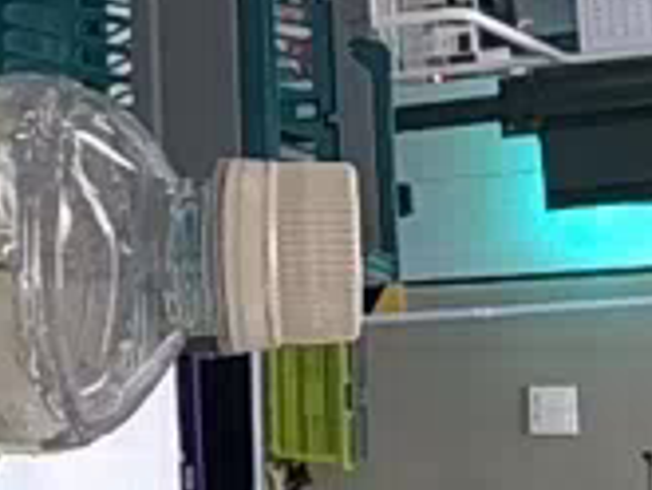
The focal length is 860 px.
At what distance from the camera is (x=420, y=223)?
241.2 cm

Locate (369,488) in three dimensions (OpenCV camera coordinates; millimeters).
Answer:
(118, 672, 2354)

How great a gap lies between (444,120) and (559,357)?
36.25 inches

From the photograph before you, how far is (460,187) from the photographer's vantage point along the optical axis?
2.39 metres

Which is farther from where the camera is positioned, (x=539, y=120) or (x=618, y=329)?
(x=618, y=329)

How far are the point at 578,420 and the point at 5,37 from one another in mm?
2081

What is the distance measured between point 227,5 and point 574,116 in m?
1.33

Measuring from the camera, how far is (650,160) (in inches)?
62.89

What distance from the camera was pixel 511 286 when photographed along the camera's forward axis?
2336 millimetres

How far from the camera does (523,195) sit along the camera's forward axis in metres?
2.35

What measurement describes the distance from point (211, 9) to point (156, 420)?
1.712 ft

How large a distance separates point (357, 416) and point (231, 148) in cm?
192.4

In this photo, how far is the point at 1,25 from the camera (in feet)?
1.26

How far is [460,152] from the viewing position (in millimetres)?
2394

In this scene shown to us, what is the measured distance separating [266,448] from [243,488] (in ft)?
0.41

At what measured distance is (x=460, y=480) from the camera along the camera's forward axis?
2.29 meters

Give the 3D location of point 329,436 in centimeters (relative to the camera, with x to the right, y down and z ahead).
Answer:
(0.8, 46.5, 206.8)

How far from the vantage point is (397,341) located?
2.38 meters

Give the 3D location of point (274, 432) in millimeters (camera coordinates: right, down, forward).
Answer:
(-129, 464, 2107)
